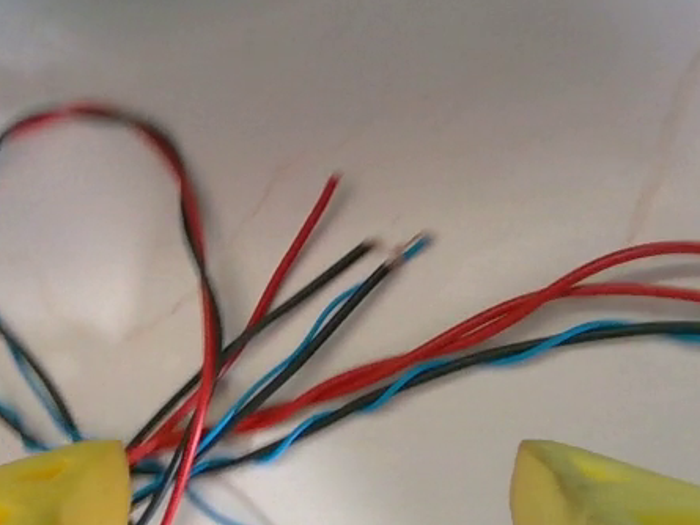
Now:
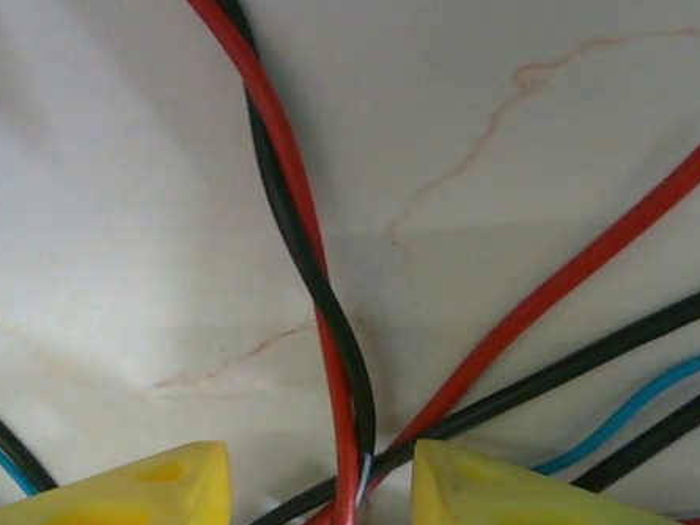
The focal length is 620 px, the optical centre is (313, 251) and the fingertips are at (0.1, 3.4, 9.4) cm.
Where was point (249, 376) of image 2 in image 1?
[170, 324]
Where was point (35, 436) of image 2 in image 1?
[62, 377]
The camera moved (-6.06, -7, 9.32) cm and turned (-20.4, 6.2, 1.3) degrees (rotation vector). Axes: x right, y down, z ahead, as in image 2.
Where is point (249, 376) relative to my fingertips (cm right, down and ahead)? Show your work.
Same point in image 1: (170, 324)
Lens distortion: small
Corrected for the turn = (170, 324) rotated by (20.4, -6.2, -1.3) degrees = (92, 103)
Parallax in y = 103 - 376 = -273 px
Pixels from centre = 103 - 251 = -148 px
Depth = (focal length * move down - pixels from centre * move ahead) / parallax = (620 * (-7) - (-148) * 9.32) / (-273) = (-4340 - (-1379.36)) / (-273) = -2960.64 / (-273) = 10.8 cm
Right of the camera = (x - centre x) * depth / focal length = (249 - 313) * 10.8 / 620 = -1.1 cm
Down from the camera = (y - centre y) * depth / focal length = (376 - 251) * 10.8 / 620 = 2.2 cm
Offset = (right, down, depth) - fingertips = (-1.1, 2.2, 10.8) - (0.1, 3.4, 9.4) = (-1.2, -1.2, 1.4) cm
Is that point where the fingertips would close? no
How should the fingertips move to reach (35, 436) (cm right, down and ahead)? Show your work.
Same point in image 1: (62, 377)
Lens distortion: small
Corrected for the turn = (62, 377) rotated by (20.4, -6.2, -1.3) degrees = (-17, 161)
Parallax in y = 161 - 436 = -275 px
Pixels from centre = 161 - 251 = -90 px
Depth = (focal length * move down - pixels from centre * move ahead) / parallax = (620 * (-7) - (-90) * 9.32) / (-275) = (-4340 - (-838.8)) / (-275) = -3501.2 / (-275) = 12.7 cm
Right of the camera = (x - centre x) * depth / focal length = (35 - 313) * 12.7 / 620 = -5.7 cm
Down from the camera = (y - centre y) * depth / focal length = (436 - 251) * 12.7 / 620 = 3.8 cm
Offset = (right, down, depth) - fingertips = (-5.7, 3.8, 12.7) - (0.1, 3.4, 9.4) = (-5.8, 0.4, 3.3) cm
Is that point where the fingertips would close? no
